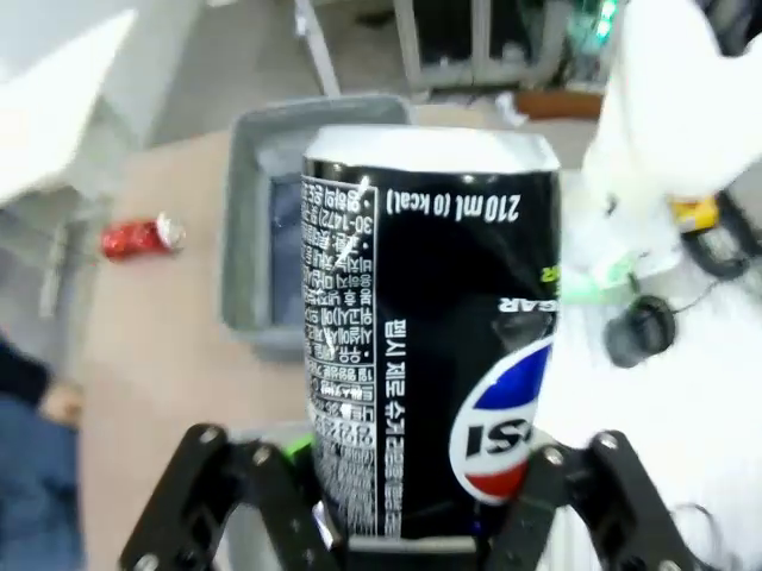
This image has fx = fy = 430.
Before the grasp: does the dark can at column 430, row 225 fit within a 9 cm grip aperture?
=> Yes
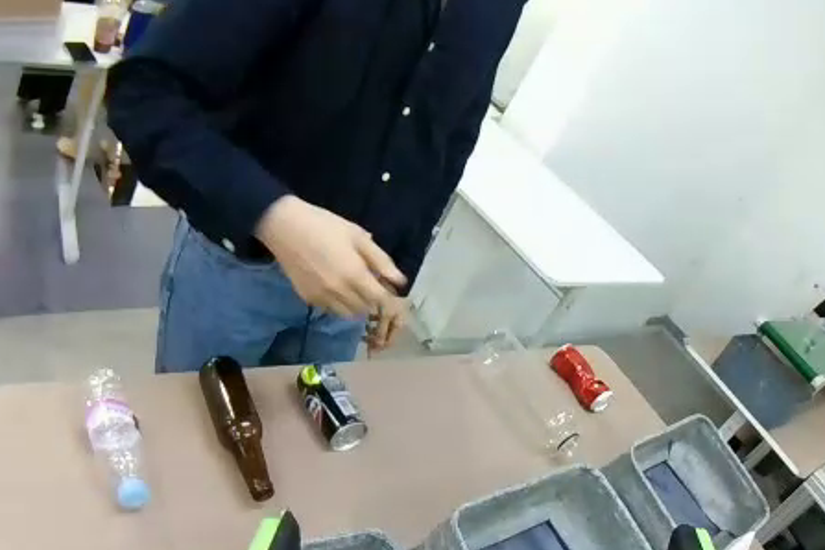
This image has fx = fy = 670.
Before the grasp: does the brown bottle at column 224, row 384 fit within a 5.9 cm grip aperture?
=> Yes
